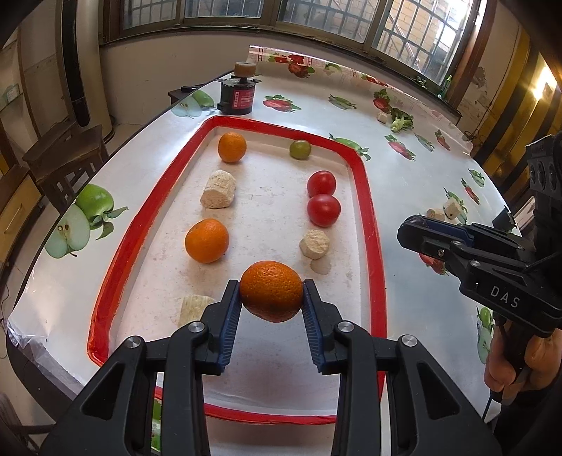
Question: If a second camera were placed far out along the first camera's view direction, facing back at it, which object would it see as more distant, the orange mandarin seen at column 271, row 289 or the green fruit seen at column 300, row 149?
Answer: The orange mandarin.

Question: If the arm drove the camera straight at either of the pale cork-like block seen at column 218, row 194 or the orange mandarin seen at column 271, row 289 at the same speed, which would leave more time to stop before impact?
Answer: The pale cork-like block.

